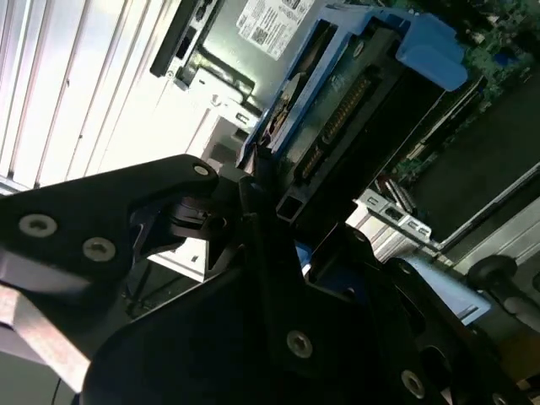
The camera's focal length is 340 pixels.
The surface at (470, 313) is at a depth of 60.2 cm.
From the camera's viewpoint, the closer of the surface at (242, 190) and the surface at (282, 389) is the surface at (282, 389).
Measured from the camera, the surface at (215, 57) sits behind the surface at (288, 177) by 14.9 cm.
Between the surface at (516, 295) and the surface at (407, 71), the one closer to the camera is the surface at (407, 71).
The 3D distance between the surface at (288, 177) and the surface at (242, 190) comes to 1.9 cm.
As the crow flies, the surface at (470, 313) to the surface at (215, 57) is 61.7 cm.
